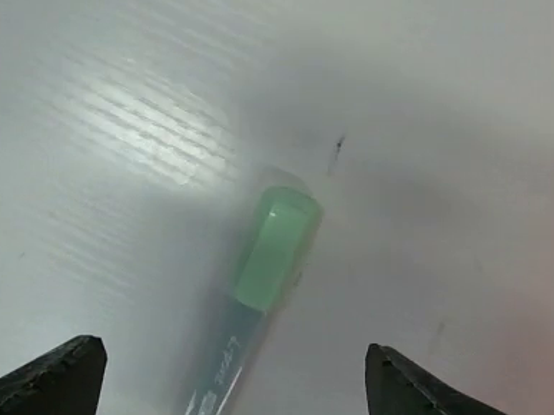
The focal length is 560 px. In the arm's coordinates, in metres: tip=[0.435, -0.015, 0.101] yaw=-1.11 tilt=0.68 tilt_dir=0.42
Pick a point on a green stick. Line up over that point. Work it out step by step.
Green stick: pixel (256, 279)
Spot straight below the gripper: (233, 291)
Gap right in the picture ≈ 0.009 m
Gap up in the picture ≈ 0.005 m
Picture right, in the arm's axes = (cos(yaw), sin(yaw)) = (cos(-1.11), sin(-1.11)) = (0.445, -0.896)
Picture up, in the arm's axes = (-sin(yaw), cos(yaw)) = (0.896, 0.445)
Move = gap right × picture right + gap up × picture up = 0.009 × (0.445, -0.896) + 0.005 × (0.896, 0.445) = (0.008, -0.006) m
Goal = tip + move = (0.435, -0.015) + (0.008, -0.006) = (0.443, -0.021) m
Length of the move = √(0.008² + (-0.006)²) = 0.010 m
Lined up to begin with (within 0.02 m)? 0.010 < 0.02, so yes
